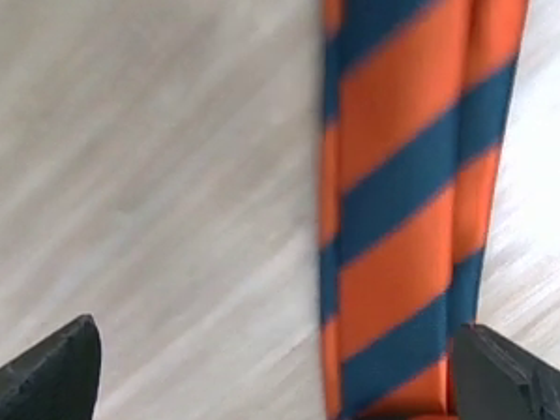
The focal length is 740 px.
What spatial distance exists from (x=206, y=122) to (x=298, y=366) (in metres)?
0.09

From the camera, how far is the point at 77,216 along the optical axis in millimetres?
238

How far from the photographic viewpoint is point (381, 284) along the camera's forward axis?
0.22 meters

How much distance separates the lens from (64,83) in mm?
225

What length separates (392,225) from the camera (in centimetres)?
21.3

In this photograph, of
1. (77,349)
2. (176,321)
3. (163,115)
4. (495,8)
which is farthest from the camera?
(176,321)

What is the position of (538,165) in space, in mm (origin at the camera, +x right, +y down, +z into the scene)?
(76, -13, 214)

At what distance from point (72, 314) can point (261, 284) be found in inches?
2.62

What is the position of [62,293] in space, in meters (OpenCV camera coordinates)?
(-0.073, 0.028, 0.248)

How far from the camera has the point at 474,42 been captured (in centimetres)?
19.8

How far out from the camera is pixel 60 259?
244 millimetres

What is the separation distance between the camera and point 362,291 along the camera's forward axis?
0.22 metres

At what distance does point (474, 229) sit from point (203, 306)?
0.09 metres

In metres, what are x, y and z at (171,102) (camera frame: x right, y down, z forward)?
(-0.032, -0.032, 0.222)

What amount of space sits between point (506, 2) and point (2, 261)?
0.579 ft

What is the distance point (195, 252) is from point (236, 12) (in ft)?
0.25

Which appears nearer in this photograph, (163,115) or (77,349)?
(77,349)

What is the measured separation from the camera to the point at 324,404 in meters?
0.25

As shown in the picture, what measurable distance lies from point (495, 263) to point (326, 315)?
0.06 m

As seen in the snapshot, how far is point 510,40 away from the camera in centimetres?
19.8

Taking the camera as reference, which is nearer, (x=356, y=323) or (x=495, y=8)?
(x=495, y=8)

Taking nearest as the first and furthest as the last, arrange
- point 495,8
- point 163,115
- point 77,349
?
point 77,349
point 495,8
point 163,115
